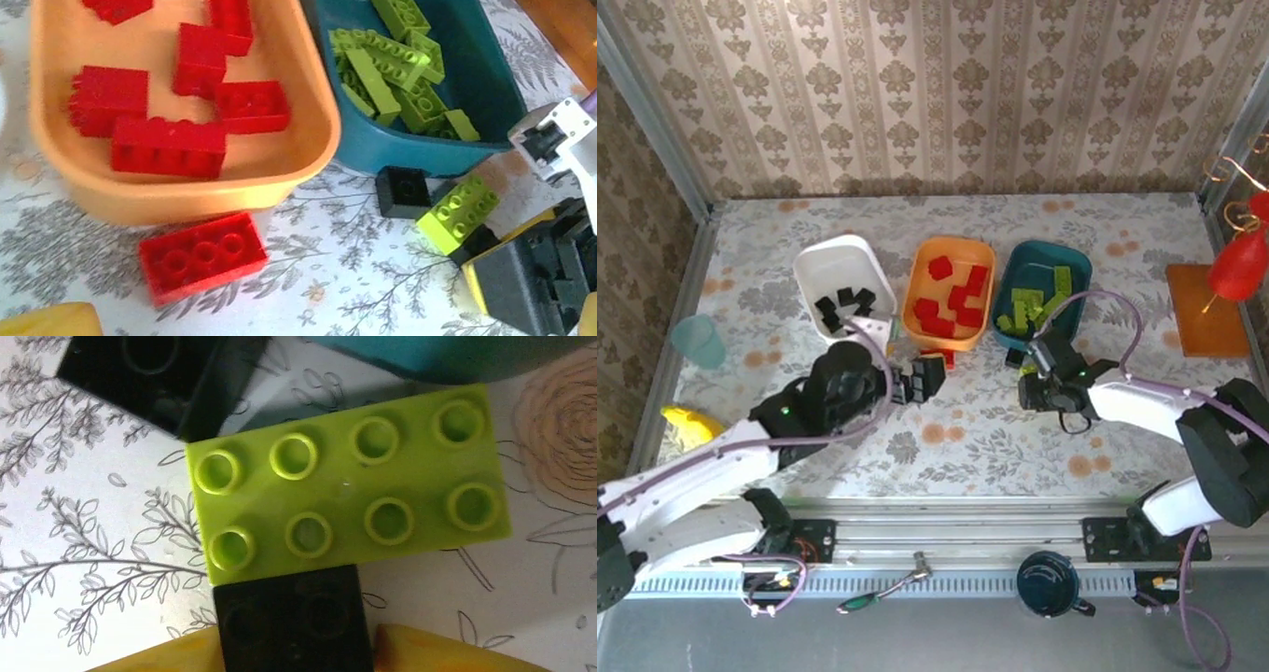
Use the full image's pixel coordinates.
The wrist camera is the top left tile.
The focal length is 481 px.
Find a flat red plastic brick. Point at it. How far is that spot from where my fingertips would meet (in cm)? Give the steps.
Where the fingertips would meet: pixel (339, 322), depth ≈ 9.4 cm
Flat red plastic brick: pixel (204, 257), depth ≈ 26.3 cm
Forward = object depth - fingertip depth = 26.3 - 9.4 = 16.9 cm
Right of the fingertips ≈ -7.1 cm
Down from the fingertips ≈ 2.6 cm
Distance = √(forward² + right² + down²) = √(16.9² + (-7.1)² + 2.6²) = 18.5 cm
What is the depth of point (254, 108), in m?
0.328
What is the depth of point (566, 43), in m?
0.570
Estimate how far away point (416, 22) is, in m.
0.468
